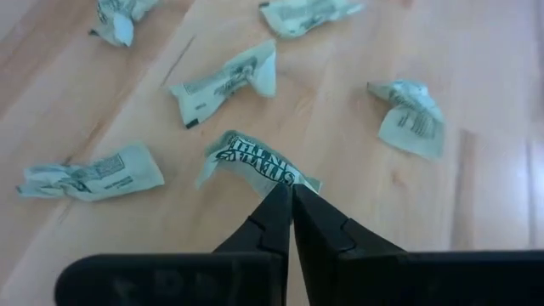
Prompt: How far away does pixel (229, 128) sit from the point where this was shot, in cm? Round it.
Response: Depth: 14 cm.

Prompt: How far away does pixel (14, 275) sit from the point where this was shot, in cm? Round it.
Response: Depth: 10 cm.

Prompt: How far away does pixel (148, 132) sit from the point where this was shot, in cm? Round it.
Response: Depth: 13 cm.

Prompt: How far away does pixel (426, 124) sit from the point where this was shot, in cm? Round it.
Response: Depth: 15 cm.

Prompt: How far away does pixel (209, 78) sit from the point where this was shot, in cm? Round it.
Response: Depth: 13 cm.

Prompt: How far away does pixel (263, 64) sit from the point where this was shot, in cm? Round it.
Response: Depth: 14 cm.

